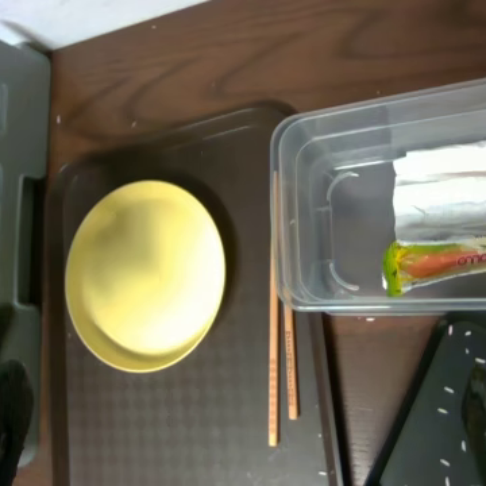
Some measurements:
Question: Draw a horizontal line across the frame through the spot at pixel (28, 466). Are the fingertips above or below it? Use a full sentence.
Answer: The fingertips appear above the spot at pixel (28, 466) in the frame.

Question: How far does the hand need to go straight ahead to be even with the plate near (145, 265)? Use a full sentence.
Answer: The forward offset of the plate near (145, 265) from the gripper's fingertips along the gripper's axis is 32.4 centimetres.

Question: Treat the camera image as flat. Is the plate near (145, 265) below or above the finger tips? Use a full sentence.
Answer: The plate near (145, 265) appears above the finger tips in the camera image.

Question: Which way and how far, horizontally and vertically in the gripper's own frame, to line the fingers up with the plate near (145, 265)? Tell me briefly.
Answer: Go 10.1 centimetres left and 13.7 centimetres down.

